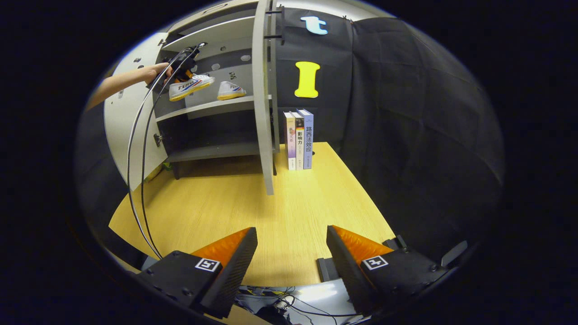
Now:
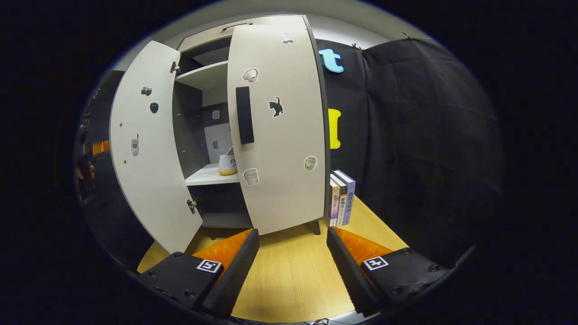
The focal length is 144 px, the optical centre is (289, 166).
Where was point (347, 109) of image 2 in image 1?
[327, 64]
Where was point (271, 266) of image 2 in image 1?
[216, 200]
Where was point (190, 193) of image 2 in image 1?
[159, 128]
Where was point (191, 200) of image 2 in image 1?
[158, 134]
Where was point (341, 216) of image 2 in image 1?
[300, 156]
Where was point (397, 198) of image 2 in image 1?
[378, 157]
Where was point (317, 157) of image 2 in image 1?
hidden
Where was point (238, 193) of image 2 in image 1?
[207, 135]
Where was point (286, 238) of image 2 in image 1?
[240, 175]
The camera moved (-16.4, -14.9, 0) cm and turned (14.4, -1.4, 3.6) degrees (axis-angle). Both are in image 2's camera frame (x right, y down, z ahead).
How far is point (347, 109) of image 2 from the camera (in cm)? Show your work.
Match in image 1: (327, 64)
Lens distortion: too large to triangulate
Estimated depth ≈ 86.5 cm
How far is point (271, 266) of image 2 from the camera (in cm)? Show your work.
Match in image 1: (216, 200)
Lens distortion: too large to triangulate
Estimated depth ≈ 38.8 cm
